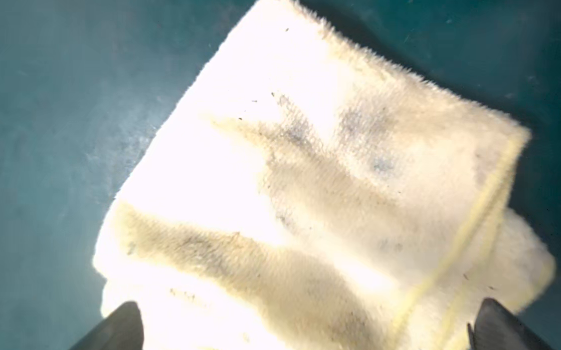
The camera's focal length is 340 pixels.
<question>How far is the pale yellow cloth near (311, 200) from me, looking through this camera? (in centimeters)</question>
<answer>15.0 centimeters</answer>
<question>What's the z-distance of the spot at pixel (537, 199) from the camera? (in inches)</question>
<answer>5.6 inches</answer>
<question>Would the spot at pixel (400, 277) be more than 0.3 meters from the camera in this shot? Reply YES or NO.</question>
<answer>NO</answer>
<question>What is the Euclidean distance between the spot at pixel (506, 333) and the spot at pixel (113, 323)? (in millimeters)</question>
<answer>98 millimeters</answer>
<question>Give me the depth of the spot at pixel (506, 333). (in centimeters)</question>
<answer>8.6 centimeters</answer>
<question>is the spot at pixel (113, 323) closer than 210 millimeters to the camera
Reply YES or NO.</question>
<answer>YES</answer>
